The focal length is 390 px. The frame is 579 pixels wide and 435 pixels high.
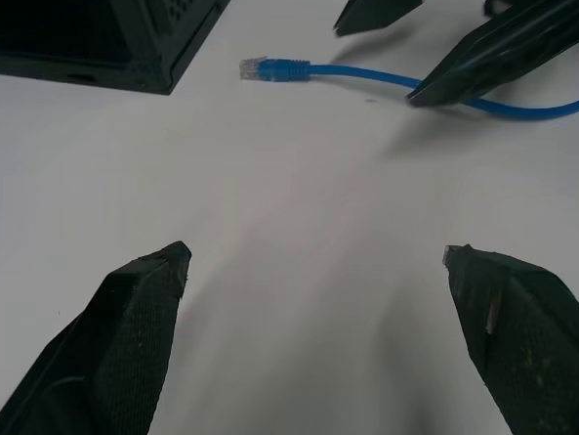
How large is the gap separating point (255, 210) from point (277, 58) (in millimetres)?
118

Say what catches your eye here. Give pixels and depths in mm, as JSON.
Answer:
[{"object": "plug", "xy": [267, 69], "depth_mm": 228}]

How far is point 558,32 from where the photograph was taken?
131 mm

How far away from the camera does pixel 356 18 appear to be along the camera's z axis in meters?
0.204

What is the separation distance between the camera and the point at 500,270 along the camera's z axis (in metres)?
0.076

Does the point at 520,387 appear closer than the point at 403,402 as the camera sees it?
Yes

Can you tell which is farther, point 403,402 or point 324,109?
point 324,109

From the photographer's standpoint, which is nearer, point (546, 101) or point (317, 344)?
point (317, 344)

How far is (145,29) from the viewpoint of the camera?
199 mm

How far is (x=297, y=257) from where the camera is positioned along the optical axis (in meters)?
0.161

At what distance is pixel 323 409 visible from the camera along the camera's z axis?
12.7 cm

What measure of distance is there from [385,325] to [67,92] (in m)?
0.231

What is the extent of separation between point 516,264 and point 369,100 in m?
0.156

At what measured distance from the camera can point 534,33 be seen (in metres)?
0.131

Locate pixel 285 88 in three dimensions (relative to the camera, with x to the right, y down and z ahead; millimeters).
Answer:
(-2, -75, 226)

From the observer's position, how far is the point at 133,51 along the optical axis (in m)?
0.212

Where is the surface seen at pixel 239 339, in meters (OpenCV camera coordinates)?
(-0.018, 0.045, 0.142)

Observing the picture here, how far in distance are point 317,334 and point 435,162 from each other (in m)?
0.103
